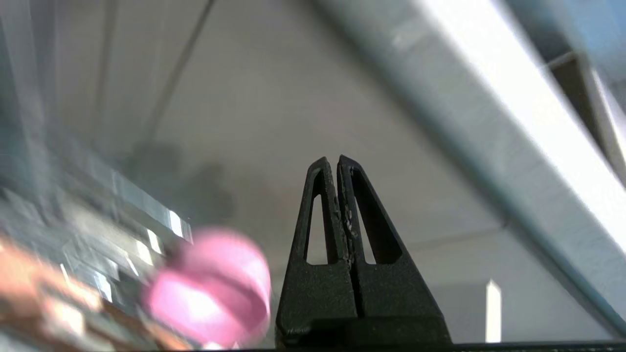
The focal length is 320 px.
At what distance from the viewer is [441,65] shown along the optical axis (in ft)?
0.604
